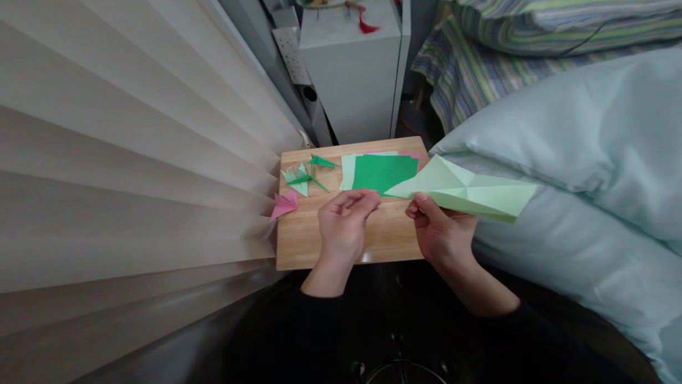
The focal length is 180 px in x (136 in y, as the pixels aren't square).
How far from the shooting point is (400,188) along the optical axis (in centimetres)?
22.2

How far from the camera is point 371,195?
209 millimetres

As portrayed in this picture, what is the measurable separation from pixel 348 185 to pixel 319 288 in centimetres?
29.7

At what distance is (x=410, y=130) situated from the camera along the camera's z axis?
96.7 cm

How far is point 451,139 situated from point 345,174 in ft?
0.866

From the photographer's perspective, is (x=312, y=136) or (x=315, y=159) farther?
(x=312, y=136)

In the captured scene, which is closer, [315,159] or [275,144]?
[315,159]

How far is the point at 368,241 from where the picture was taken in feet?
1.233

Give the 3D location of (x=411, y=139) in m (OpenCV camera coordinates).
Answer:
(0.194, -0.192, 0.468)

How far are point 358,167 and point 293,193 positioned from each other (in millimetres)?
187

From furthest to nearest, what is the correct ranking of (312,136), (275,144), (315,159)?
1. (312,136)
2. (275,144)
3. (315,159)

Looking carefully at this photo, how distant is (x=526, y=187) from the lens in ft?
0.675

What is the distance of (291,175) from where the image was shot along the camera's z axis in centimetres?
46.3

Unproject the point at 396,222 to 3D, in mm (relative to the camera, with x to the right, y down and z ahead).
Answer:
(126, 92, 388)

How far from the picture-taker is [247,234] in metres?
0.383

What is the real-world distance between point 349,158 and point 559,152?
15.39 inches

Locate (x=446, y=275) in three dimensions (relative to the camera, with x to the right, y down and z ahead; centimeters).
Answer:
(12.6, 13.2, 19.7)

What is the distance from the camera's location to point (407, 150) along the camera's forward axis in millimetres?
453

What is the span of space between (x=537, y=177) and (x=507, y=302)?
263mm

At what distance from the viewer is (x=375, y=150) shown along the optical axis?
47.0 cm

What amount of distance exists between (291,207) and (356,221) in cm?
27.4

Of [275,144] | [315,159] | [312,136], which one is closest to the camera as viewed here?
[315,159]
